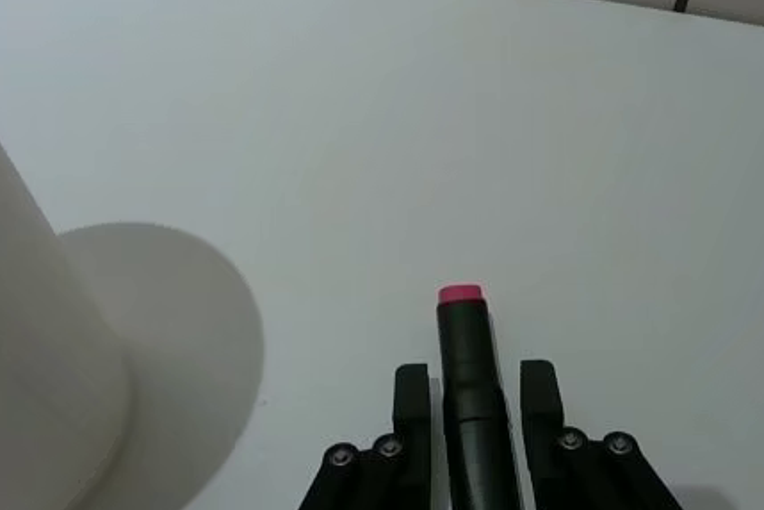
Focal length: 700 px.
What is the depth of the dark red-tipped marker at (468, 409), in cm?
14.9
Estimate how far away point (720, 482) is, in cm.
17.3
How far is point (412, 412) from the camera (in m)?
0.15
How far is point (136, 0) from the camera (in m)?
0.27
